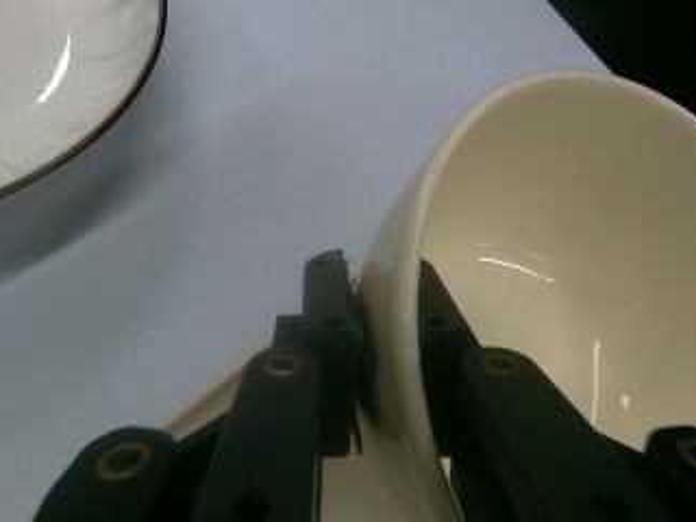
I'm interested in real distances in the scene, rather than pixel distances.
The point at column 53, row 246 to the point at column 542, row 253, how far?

5.8 inches or so.

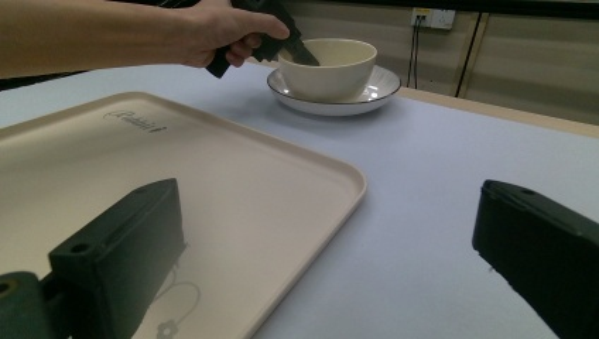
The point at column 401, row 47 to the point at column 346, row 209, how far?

56.2 inches or so.

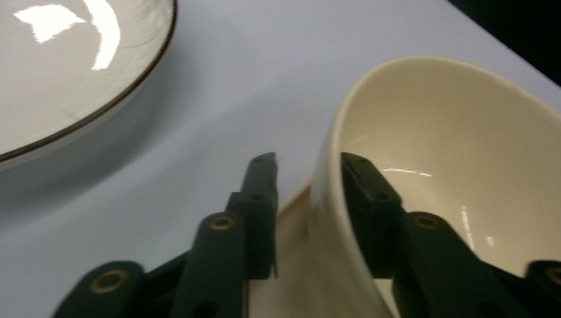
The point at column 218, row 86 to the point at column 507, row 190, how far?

5.6 inches or so.

